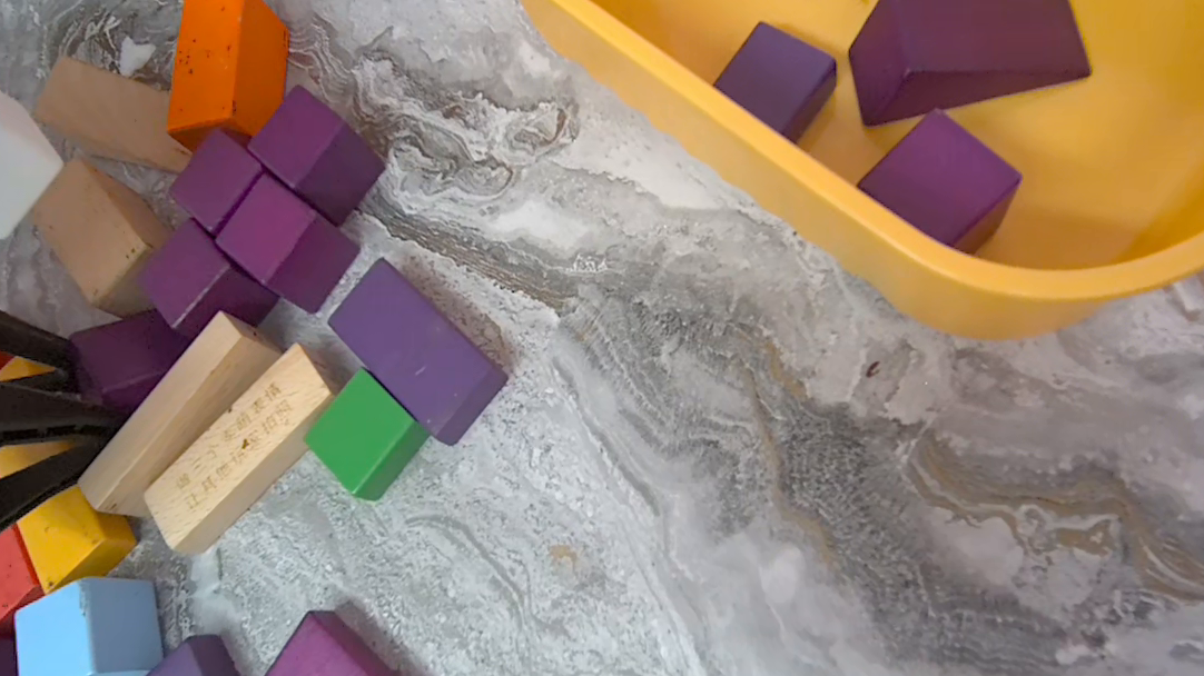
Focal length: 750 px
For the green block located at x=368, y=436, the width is 1.3 in.
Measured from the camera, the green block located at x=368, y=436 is 9.7 in away.
